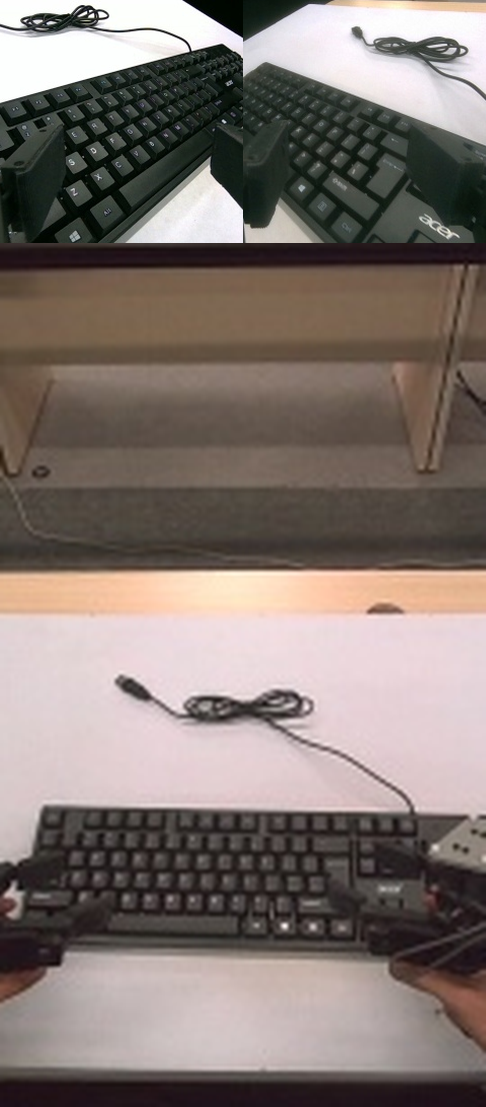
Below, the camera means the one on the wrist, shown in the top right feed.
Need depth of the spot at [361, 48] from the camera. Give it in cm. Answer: 35.4 cm
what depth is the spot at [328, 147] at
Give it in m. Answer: 0.194 m
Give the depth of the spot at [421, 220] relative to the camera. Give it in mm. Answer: 147 mm
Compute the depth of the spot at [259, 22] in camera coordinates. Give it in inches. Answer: 21.5 in
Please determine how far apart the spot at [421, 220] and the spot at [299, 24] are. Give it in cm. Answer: 47.1 cm
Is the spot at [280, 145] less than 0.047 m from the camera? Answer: no
